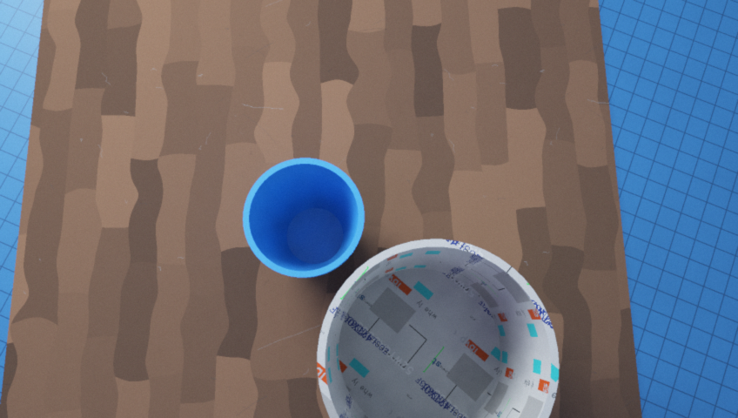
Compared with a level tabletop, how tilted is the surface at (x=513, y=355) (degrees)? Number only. 89
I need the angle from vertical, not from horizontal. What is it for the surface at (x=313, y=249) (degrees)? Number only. 90
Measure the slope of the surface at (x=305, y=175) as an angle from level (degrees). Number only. 83
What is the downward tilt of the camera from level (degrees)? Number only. 79
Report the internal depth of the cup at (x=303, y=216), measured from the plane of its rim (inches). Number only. 2.2
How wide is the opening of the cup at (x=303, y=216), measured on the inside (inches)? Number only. 1.9
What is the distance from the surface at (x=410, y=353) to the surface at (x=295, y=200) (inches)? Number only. 3.8
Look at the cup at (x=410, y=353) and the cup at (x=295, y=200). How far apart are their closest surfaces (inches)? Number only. 0.3
